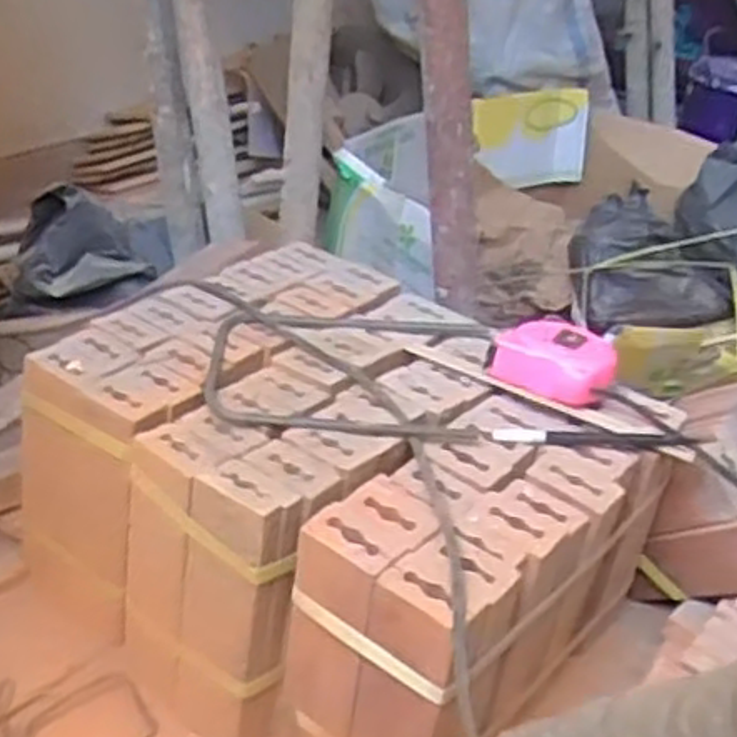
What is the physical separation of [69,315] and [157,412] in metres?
0.415

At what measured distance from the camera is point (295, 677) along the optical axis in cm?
73.4

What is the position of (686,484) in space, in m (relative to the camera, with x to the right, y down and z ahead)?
(0.266, 0.098, 0.881)

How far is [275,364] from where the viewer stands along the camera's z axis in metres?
0.820

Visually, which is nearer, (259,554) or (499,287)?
(259,554)

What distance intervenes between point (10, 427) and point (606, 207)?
81.3 centimetres

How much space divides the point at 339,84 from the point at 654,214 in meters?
0.594

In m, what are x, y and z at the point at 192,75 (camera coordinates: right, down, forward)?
(-0.195, -0.322, 1.105)

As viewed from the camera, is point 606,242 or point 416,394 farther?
point 606,242

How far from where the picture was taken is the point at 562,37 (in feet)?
5.005

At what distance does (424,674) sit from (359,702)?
0.079m

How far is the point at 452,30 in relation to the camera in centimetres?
87.2

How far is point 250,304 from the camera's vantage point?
89.2 centimetres

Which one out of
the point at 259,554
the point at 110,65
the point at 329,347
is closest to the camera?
the point at 259,554

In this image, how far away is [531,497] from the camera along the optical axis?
729 mm

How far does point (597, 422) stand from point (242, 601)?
1.044 feet

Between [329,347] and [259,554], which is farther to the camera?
[329,347]

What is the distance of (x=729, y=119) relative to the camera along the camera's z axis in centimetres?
202.2

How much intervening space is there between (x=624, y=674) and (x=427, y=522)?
12.96 inches

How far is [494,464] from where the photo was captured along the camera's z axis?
0.755 meters

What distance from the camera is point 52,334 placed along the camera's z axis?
1.075 metres

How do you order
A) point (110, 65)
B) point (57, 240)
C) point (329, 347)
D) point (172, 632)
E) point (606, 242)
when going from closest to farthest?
point (172, 632), point (329, 347), point (57, 240), point (606, 242), point (110, 65)

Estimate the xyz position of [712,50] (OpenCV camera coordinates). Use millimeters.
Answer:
(633, -588, 1953)
